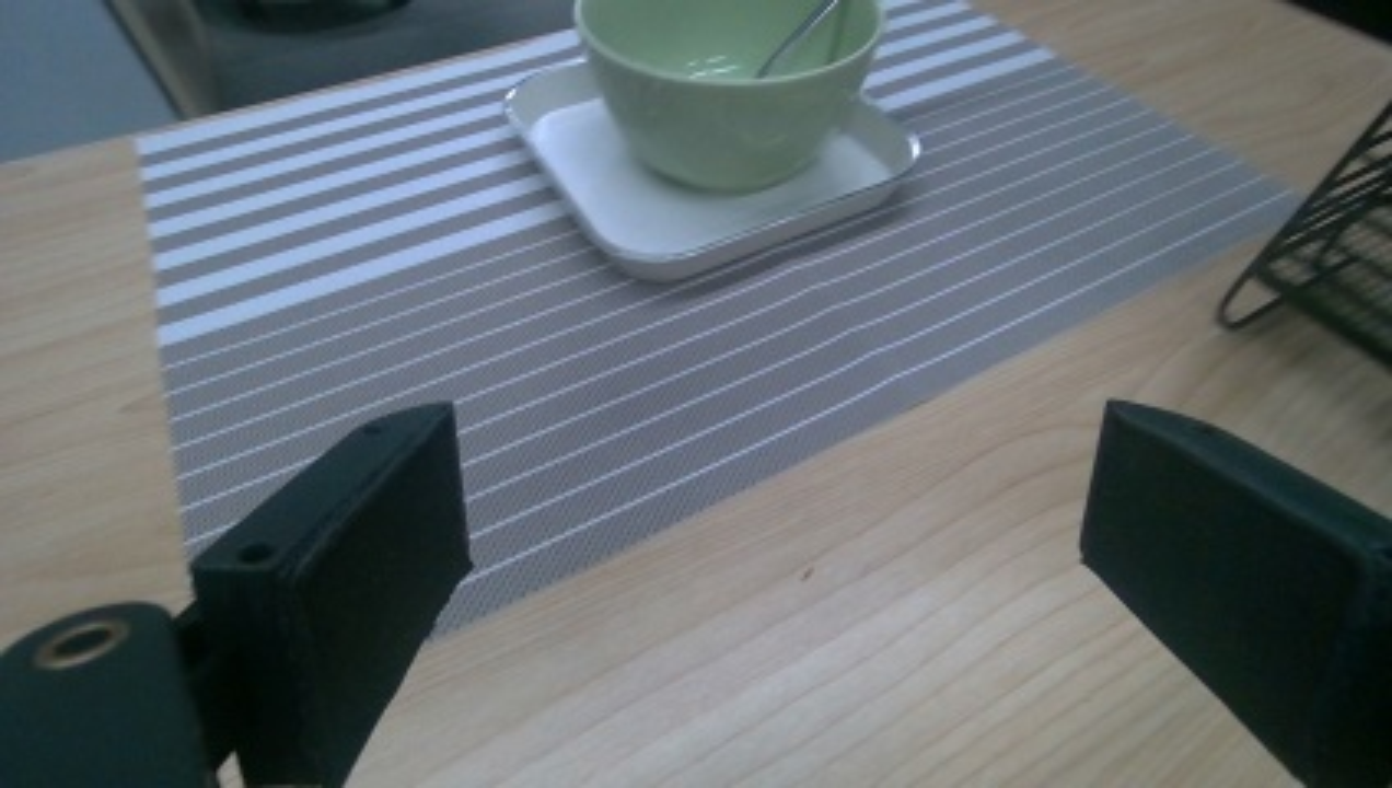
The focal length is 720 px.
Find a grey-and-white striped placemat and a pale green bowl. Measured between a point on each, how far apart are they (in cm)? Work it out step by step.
Grey-and-white striped placemat: at (385, 280), depth ≈ 27.8 cm
Pale green bowl: at (727, 129), depth ≈ 26.2 cm
Difference in the image plane ≈ 14.3 cm
Depth difference = 27.8 − 26.2 = 1.6 cm
Straight-line distance = √(difference in the image plane² + depth difference²) = √(14.3² + 1.6²) = 14.4 cm
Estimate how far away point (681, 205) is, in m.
0.30
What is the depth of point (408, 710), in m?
0.18
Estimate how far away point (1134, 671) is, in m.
0.19
